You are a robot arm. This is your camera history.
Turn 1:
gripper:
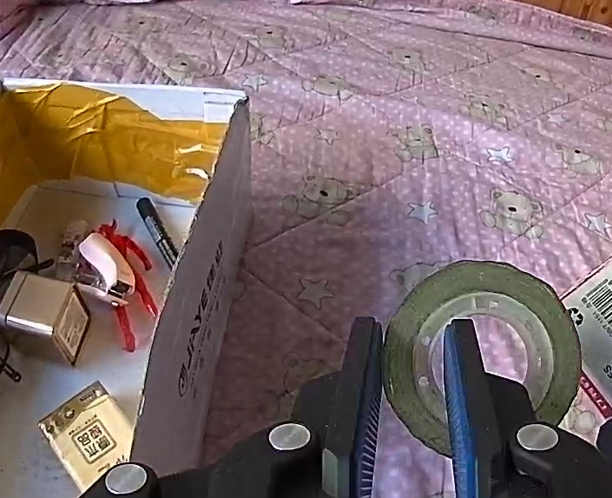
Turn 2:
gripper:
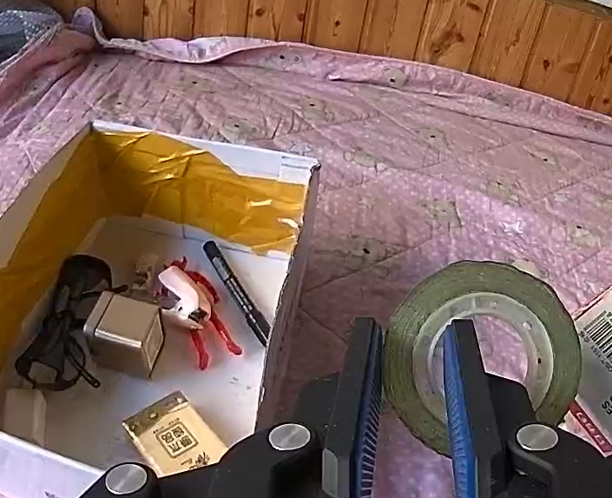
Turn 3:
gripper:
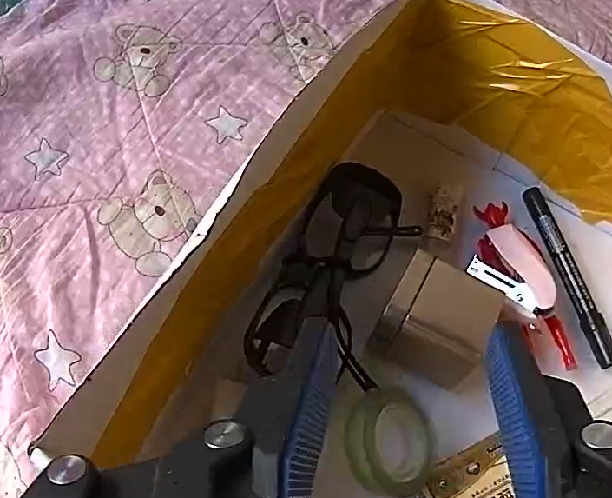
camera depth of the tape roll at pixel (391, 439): 25.7 centimeters
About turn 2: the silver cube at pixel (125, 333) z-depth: 39.0 centimeters
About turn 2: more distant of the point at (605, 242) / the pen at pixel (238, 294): the point at (605, 242)
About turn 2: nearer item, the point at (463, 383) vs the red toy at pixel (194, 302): the point at (463, 383)
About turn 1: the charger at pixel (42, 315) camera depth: 32.9 centimeters
